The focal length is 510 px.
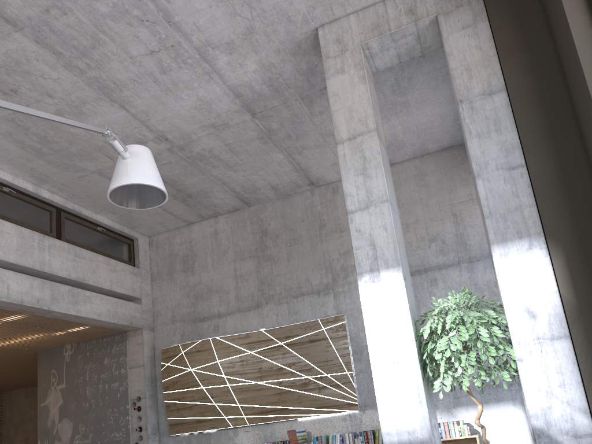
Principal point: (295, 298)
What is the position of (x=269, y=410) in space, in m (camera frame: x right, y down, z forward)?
(-0.43, 1.82, 8.20)

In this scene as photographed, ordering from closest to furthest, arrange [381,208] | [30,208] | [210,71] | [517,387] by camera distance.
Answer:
[381,208] < [210,71] < [517,387] < [30,208]

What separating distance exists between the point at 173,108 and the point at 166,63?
31.0 inches

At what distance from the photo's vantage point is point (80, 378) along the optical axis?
948 centimetres

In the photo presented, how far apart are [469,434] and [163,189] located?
5.23 m

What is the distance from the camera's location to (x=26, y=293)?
698 cm

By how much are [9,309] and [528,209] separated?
21.6 feet

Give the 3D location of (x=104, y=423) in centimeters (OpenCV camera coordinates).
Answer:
(-343, 224, 909)

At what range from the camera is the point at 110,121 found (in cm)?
628

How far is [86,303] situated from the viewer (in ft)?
26.2

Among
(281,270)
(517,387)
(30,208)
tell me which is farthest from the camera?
(281,270)

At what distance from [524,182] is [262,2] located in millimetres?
2954

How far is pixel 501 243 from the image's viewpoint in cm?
413

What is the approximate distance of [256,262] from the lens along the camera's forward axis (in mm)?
8889

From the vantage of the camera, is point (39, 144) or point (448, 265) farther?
point (448, 265)

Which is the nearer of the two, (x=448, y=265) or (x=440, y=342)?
(x=440, y=342)

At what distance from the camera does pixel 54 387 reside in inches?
381

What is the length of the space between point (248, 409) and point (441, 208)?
14.6 ft

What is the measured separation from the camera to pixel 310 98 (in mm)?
6329

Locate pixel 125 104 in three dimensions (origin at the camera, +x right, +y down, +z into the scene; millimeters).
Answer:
(-2022, -2296, 5999)

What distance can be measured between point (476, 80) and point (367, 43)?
1.18m

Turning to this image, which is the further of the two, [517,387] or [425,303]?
[425,303]

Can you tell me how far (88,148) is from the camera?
6.77m
